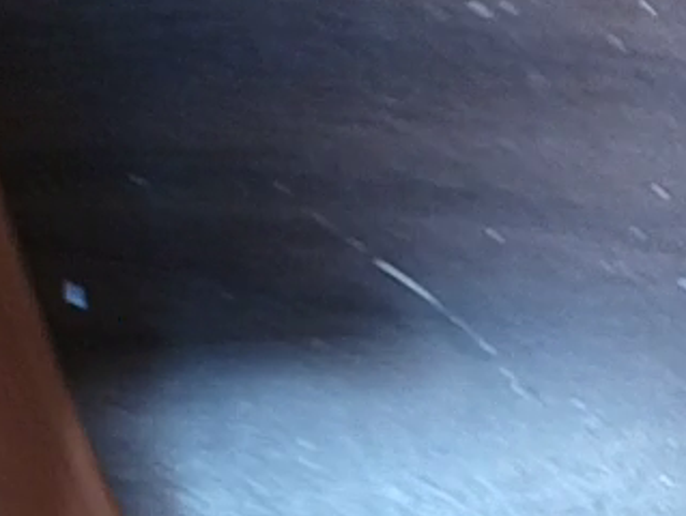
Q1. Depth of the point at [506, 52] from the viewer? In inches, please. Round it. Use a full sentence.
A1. Seen from the camera, the point at [506, 52] lies at a depth of 5 in.

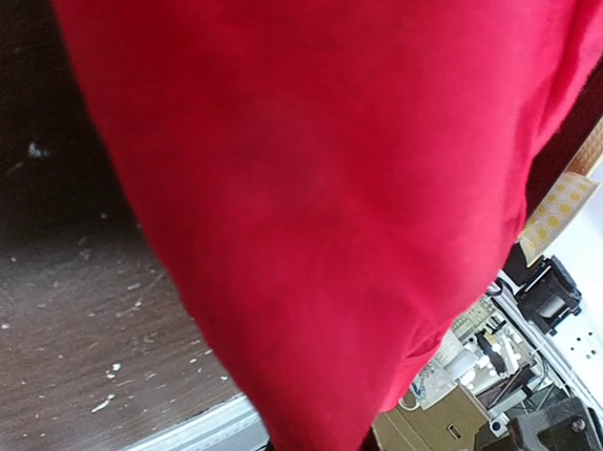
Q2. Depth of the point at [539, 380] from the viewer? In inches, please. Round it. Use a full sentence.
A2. Seen from the camera, the point at [539, 380] lies at a depth of 26 in.

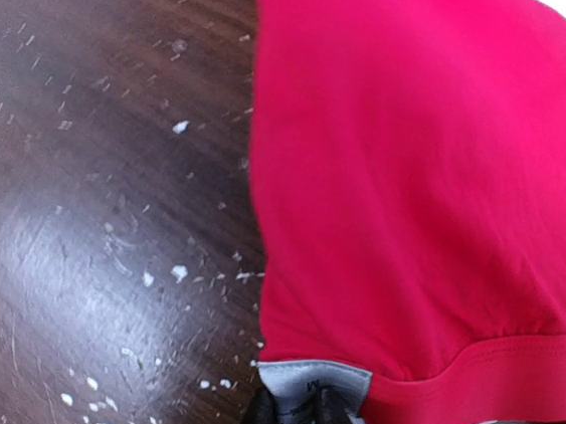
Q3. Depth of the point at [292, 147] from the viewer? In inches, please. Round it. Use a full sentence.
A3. Seen from the camera, the point at [292, 147] lies at a depth of 4 in.

